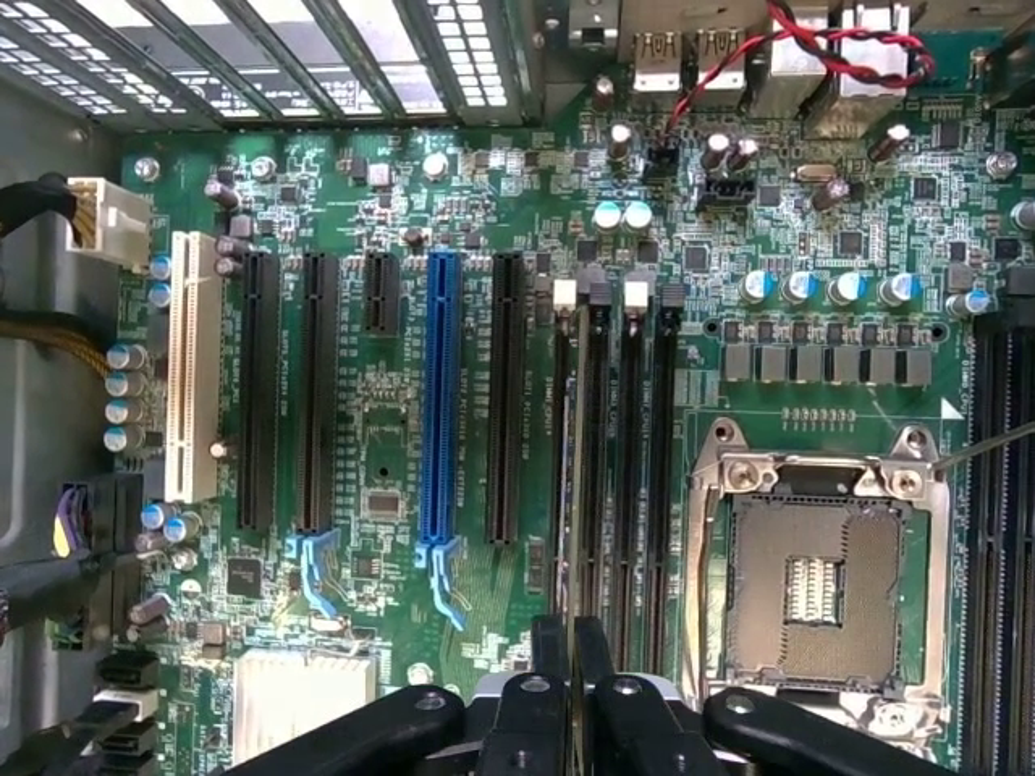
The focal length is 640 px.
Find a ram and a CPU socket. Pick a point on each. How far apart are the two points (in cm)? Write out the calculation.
Ram: at (579, 485), depth ≈ 19.8 cm
CPU socket: at (815, 582), depth ≈ 19.3 cm
Gap across the image ≈ 7.7 cm
Depth gap = 19.8 - 19.3 = 0.5 cm
Total distance = √(gap across the image² + depth gap²) = √(7.7² + 0.5²) = 7.7 cm
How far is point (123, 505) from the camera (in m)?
0.21
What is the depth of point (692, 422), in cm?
19.8
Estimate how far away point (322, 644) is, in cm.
21.1
